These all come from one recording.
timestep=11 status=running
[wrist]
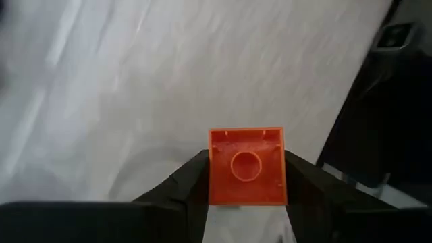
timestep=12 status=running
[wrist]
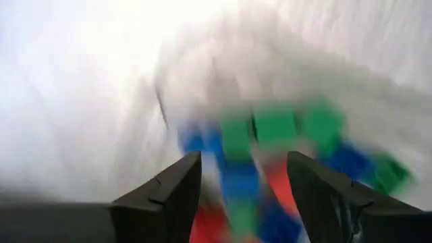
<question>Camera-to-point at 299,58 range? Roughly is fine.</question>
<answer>19 cm.</answer>
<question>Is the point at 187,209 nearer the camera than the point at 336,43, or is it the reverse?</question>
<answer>The point at 187,209.</answer>
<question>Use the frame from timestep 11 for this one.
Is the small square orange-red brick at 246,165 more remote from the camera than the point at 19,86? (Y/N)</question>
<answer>N.</answer>
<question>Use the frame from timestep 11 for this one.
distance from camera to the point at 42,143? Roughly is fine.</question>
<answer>22 cm.</answer>
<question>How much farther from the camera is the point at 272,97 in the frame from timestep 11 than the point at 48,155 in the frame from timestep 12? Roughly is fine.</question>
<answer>10 cm.</answer>
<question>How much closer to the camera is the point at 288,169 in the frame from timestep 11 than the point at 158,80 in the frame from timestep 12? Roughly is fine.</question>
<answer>10 cm.</answer>
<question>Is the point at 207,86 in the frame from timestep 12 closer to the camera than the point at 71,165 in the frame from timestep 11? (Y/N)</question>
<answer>Y.</answer>
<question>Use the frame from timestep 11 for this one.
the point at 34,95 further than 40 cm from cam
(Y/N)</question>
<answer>N.</answer>
